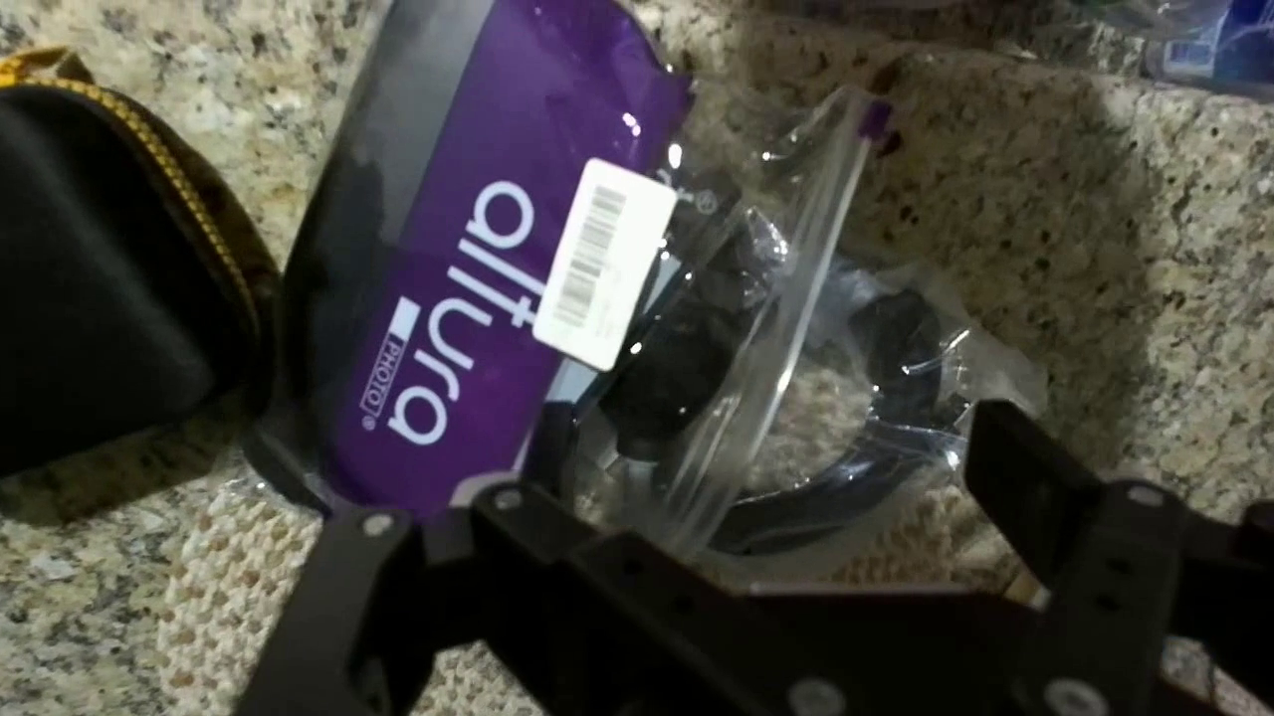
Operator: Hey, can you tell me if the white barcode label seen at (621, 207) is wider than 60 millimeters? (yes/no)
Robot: no
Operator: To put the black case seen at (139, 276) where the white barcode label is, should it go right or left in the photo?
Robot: right
